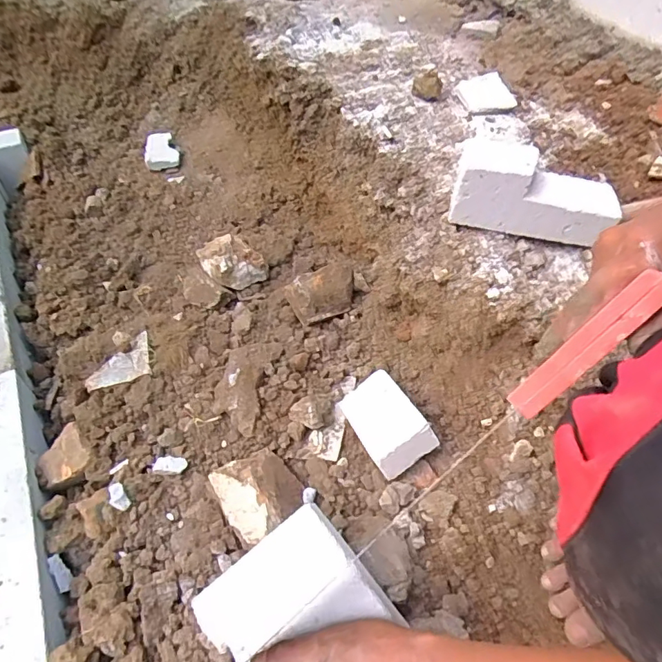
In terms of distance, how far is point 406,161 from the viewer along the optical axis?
2.388 feet

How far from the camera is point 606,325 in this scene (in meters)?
0.295

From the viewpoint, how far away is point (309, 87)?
83.3 centimetres

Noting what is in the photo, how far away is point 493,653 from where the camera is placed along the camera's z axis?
0.297m

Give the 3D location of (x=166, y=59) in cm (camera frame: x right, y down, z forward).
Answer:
(-39.6, -65.5, 117.2)

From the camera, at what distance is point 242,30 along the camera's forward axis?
3.372 feet

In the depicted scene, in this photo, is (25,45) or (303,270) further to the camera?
(25,45)

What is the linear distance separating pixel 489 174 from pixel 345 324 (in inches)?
10.71

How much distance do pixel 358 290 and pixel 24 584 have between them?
545mm

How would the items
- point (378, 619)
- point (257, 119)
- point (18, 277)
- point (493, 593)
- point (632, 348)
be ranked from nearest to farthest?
point (632, 348)
point (378, 619)
point (493, 593)
point (18, 277)
point (257, 119)

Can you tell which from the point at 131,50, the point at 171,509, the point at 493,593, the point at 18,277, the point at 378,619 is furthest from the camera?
the point at 131,50

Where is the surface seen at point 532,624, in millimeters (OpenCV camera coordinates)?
(195, 284, 470)

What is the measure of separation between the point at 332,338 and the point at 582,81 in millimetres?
663

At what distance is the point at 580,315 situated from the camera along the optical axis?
30.3 centimetres

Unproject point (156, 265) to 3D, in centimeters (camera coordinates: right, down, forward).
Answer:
(-30.4, -11.4, 84.6)

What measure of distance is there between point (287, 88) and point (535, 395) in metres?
0.732

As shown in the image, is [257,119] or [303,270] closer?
[303,270]

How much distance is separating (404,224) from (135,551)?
1.738 feet

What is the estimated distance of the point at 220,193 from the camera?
3.294 ft

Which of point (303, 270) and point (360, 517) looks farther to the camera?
point (303, 270)

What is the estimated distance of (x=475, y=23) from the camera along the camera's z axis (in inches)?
39.72

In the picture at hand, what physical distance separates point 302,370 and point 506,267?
291 millimetres

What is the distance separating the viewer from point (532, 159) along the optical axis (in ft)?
1.921
